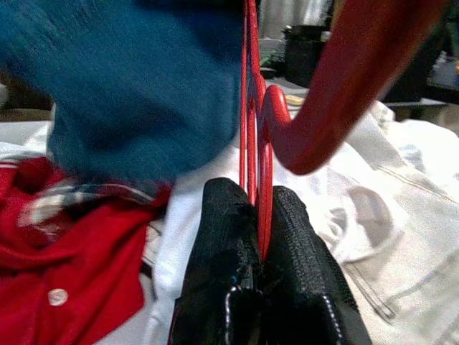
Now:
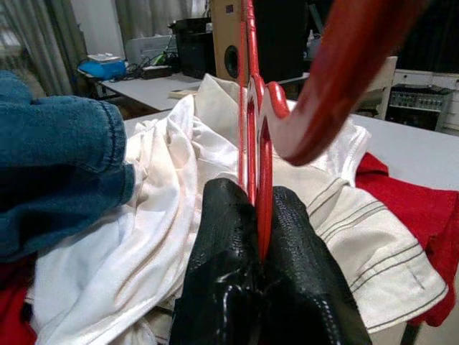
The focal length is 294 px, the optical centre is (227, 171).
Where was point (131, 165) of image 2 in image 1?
hidden
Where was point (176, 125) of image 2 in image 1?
hidden
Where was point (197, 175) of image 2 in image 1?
[320, 182]
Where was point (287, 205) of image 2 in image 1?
on the gripper
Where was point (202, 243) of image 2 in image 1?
on the gripper
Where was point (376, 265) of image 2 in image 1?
out of view
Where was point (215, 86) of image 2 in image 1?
hidden
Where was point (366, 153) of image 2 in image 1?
out of view
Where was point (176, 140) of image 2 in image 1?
hidden
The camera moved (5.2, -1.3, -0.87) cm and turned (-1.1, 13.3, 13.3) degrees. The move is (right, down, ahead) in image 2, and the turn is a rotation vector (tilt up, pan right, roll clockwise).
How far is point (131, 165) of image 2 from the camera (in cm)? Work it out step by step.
Match in image 1: hidden, so can't triangulate
Depth ≈ 23.1 cm
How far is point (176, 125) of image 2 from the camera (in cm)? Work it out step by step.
Match in image 1: hidden, so can't triangulate
Depth ≈ 34.7 cm
